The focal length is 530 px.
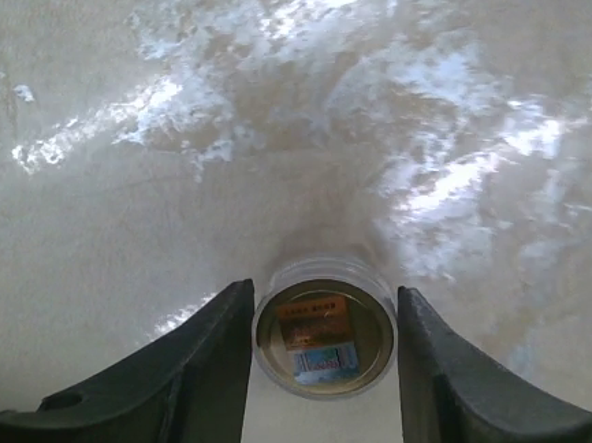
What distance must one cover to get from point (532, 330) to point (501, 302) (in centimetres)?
1.6

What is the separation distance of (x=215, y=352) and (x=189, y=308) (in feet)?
0.244

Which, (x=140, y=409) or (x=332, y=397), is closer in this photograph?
(x=140, y=409)

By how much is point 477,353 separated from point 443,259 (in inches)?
3.04

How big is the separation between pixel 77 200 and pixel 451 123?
0.375ft

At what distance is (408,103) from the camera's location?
0.509ft

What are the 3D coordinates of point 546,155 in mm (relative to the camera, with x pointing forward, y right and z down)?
(158, 78, -21)

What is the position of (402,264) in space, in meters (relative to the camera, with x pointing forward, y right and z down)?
(0.169, 0.034, 0.014)

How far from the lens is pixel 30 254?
17.1 cm

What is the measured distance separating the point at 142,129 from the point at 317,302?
73 mm

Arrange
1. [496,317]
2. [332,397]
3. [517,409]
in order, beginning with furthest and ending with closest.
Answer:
[496,317], [332,397], [517,409]

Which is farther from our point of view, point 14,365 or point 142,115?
point 14,365

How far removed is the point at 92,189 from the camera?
16.5 cm

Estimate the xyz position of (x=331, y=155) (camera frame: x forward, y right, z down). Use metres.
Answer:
(0.160, 0.011, -0.020)

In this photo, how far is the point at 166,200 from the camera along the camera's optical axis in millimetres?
165

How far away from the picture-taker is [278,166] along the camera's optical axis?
161 millimetres

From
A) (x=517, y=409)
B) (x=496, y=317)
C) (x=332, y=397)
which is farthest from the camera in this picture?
(x=496, y=317)

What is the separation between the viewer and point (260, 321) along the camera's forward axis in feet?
0.460

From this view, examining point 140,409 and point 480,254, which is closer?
point 140,409

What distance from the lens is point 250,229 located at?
16.7cm

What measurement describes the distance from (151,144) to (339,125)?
5.6 cm

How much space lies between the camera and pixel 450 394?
0.075m

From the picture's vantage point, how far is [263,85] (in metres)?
0.155
